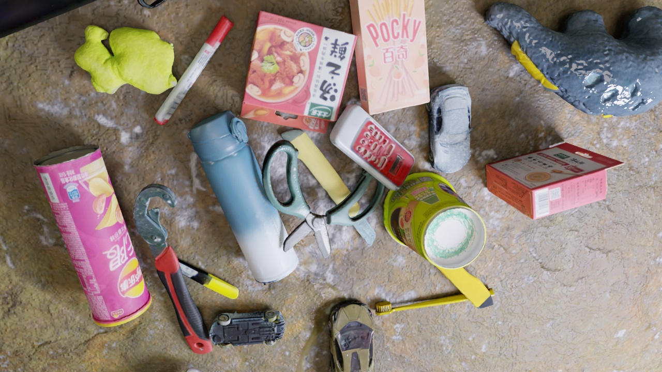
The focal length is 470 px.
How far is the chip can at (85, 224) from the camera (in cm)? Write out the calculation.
Edges: (62, 149), (128, 321)
True size across the line of sight ≈ 22.0 cm
Size in pixels = √((128 − 62)² + (321 − 149)²) = 184 px
Depth = focal length × true size / size in pixels = 470 × 22.0 / 184 = 56.2 cm
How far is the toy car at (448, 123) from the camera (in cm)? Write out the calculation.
Edges: (448, 84), (448, 173)
True size across the line of sight ≈ 11.8 cm
Size in pixels = 173 − 84 = 89 px
Depth = focal length × true size / size in pixels = 470 × 11.8 / 89 = 62.3 cm
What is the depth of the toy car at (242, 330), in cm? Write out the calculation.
Edges: (209, 329), (284, 327)
True size across the line of sight ≈ 10.6 cm
Size in pixels = √((284 − 209)² + (329 − 327)²) = 75 px
Depth = focal length × true size / size in pixels = 470 × 10.6 / 75 = 66.4 cm
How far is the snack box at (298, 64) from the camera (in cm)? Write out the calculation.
Edges: (309, 23), (288, 126)
True size across the line of sight ≈ 12.4 cm
Size in pixels = √((309 − 288)² + (126 − 23)²) = 105 px
Depth = focal length × true size / size in pixels = 470 × 12.4 / 105 = 55.5 cm
